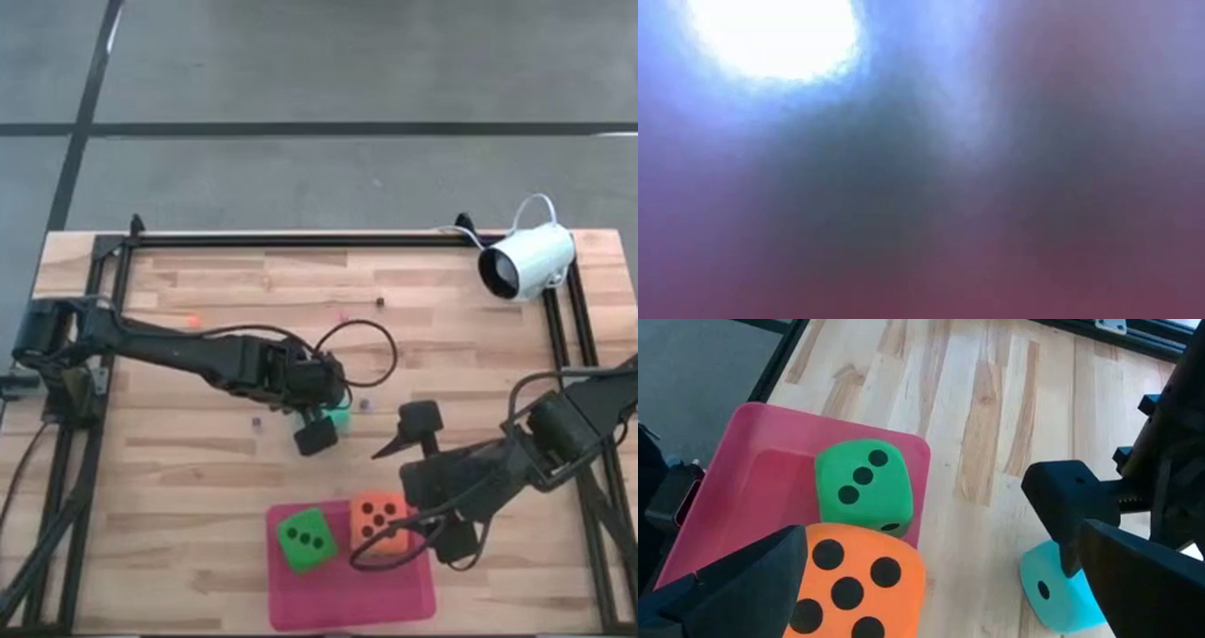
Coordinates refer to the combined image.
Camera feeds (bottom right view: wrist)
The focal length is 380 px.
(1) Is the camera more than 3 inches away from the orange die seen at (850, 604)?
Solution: Yep.
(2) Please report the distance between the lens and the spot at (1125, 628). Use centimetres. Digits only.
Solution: 8.8
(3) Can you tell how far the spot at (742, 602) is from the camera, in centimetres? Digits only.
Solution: 7.3
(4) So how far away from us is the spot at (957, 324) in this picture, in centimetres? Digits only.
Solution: 54.2
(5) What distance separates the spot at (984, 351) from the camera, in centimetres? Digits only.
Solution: 52.7
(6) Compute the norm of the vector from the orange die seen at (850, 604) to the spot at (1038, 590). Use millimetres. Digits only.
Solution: 212
